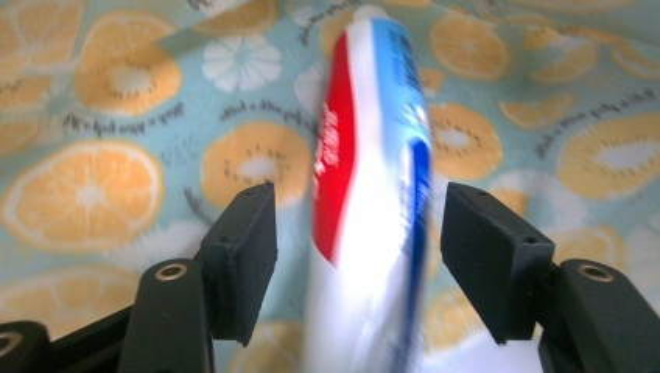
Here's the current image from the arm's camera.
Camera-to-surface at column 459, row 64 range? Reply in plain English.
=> From the lens, the surface at column 459, row 64 is about 7.1 inches away.
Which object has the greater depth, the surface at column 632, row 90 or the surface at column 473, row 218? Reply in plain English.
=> Given the surface at column 632, row 90 and the surface at column 473, row 218, the farther one from the lens is the surface at column 632, row 90.
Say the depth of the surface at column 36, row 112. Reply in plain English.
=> The picture puts the surface at column 36, row 112 at a depth of 5.5 inches.
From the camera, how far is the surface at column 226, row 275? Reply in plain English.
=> The z-distance from the camera to the surface at column 226, row 275 is 2.7 inches.
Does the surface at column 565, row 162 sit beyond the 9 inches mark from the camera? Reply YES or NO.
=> NO
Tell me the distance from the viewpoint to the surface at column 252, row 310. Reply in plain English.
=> The surface at column 252, row 310 sits 3.1 inches from the camera.
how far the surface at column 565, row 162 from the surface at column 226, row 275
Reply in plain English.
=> The distance from the surface at column 565, row 162 to the surface at column 226, row 275 is 6.5 inches.
